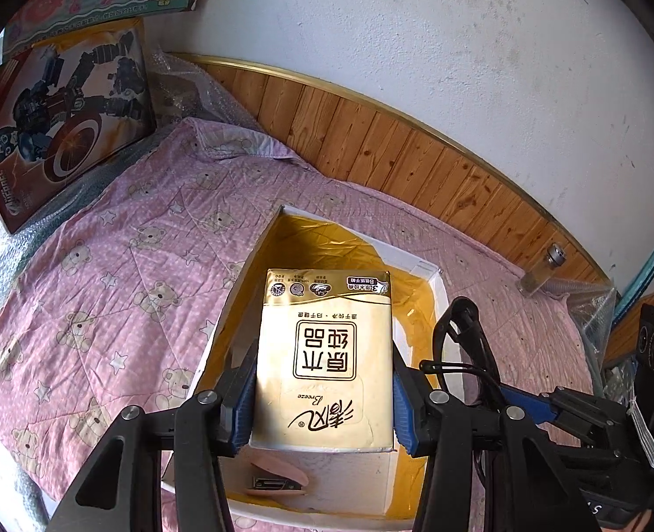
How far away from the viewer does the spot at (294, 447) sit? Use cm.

Approx. 8.2 centimetres

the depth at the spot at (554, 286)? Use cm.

Approx. 72.0 centimetres

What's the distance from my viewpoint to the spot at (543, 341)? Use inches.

Approx. 21.2 inches

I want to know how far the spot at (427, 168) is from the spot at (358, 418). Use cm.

Approx. 65.5 centimetres

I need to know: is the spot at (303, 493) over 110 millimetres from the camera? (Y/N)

Y

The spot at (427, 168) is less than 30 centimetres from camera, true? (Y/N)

N

